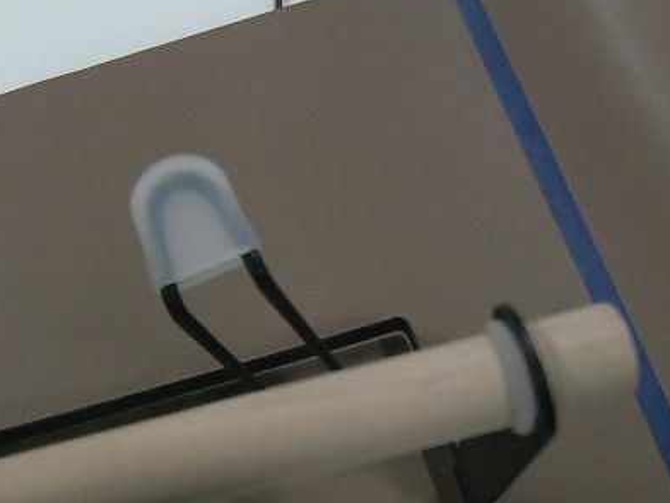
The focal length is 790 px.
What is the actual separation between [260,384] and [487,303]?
92 millimetres

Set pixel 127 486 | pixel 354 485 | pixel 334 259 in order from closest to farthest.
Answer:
pixel 127 486 → pixel 354 485 → pixel 334 259

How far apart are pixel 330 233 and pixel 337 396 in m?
0.216

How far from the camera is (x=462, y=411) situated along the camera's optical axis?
108mm

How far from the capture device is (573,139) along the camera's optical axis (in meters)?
0.330

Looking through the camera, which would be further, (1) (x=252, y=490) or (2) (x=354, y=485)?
(2) (x=354, y=485)

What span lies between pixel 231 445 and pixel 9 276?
25.4 centimetres

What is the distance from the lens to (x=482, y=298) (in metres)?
0.306

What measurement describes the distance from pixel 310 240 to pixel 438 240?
0.051 meters

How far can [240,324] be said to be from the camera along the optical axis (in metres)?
0.311

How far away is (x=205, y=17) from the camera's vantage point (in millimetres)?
507

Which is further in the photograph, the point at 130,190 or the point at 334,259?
the point at 130,190

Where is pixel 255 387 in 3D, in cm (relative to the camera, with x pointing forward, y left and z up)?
(29.4, 3.0, -5.1)

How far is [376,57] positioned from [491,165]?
0.237 ft

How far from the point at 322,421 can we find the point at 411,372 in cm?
1.4

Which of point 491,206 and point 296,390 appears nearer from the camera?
point 296,390

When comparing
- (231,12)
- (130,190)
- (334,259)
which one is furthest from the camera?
(231,12)

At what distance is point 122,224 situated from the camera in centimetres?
33.4

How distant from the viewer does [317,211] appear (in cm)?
32.8

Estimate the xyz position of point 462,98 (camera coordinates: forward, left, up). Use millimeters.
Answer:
(344, -54, 64)

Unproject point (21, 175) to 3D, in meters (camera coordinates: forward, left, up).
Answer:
(0.349, 0.138, 0.033)

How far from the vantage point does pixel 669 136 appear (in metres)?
0.327

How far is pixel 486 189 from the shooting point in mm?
325
